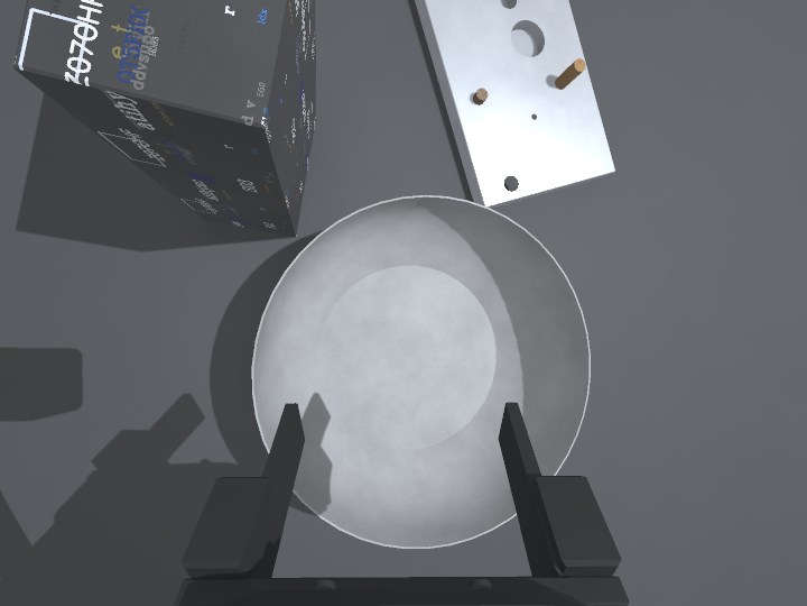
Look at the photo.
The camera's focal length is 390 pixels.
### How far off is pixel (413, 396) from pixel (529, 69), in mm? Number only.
256

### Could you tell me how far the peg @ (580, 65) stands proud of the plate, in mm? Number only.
23

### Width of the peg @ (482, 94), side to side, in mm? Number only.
9

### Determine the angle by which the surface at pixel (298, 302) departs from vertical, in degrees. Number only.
35

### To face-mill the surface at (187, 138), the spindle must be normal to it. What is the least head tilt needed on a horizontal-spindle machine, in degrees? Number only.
0

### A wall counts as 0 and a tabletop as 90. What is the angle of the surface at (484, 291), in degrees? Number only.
51

